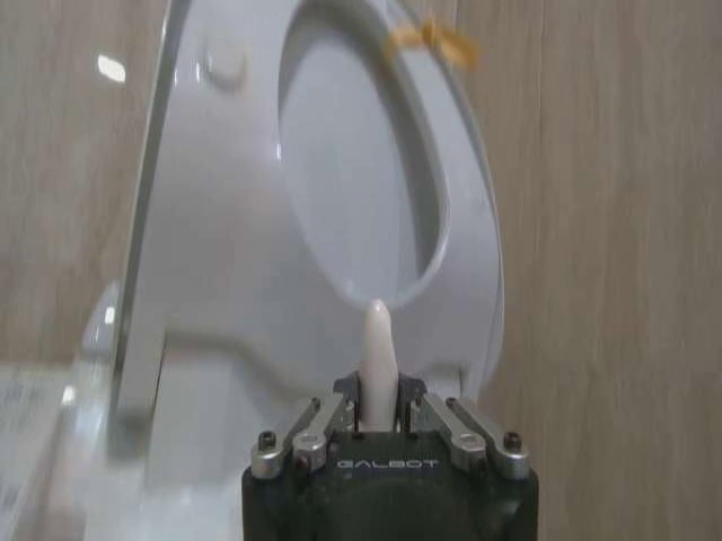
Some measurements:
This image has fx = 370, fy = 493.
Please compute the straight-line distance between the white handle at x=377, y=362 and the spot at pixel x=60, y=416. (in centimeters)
22.4 centimeters.

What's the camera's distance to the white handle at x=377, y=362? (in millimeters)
190 millimeters.

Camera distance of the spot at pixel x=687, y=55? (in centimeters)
56.2 centimeters.

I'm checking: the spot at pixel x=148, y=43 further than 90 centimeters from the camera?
No.

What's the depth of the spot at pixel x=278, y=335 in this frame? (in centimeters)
30.0 centimeters.

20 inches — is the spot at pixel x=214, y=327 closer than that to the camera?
Yes.

